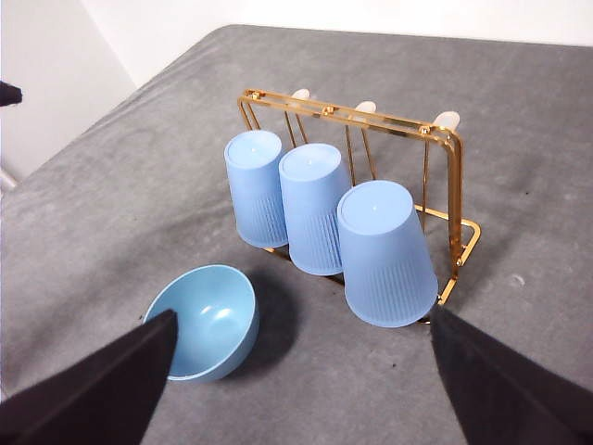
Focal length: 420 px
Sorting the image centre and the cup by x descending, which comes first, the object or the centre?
the object

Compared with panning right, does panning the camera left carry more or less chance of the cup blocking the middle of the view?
less

